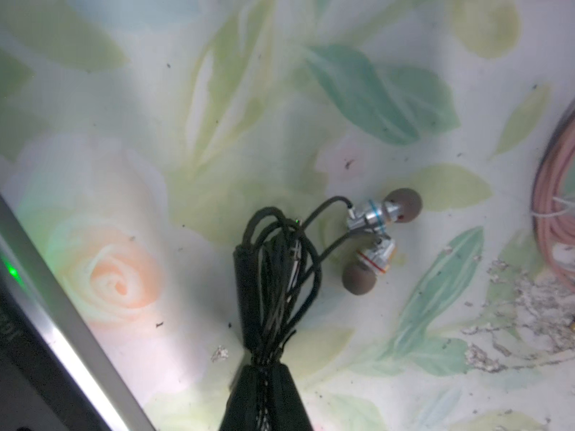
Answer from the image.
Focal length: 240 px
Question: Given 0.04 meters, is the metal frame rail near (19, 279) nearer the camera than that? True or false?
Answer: False.

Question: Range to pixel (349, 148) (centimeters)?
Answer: Approximately 8.5 centimeters.

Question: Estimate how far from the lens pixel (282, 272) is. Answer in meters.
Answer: Approximately 0.084 meters.

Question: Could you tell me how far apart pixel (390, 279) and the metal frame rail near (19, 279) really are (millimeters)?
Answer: Approximately 135 millimeters.

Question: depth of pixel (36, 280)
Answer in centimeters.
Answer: Approximately 7.3 centimeters.

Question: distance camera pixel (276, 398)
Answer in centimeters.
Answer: Approximately 6.9 centimeters.

